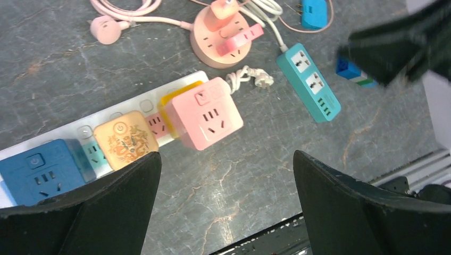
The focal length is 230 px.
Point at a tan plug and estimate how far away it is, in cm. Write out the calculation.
Location: (125, 139)
Edge pixels: (102, 150), (149, 128)
Size in pixels = √((149 - 102)² + (150 - 128)²) = 52 px
Physical size ≈ 5.5 cm
Distance = focal length × physical size / size in pixels = 230 × 5.5 / 52 = 24.3 cm
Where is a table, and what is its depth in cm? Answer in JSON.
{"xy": [277, 160], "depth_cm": 43.1}
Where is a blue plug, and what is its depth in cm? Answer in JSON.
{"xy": [40, 170], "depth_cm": 22.7}
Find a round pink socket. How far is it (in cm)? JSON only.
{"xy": [213, 48], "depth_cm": 36.6}
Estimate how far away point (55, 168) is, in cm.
23.1
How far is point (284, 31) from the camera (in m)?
0.456
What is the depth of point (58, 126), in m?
0.309
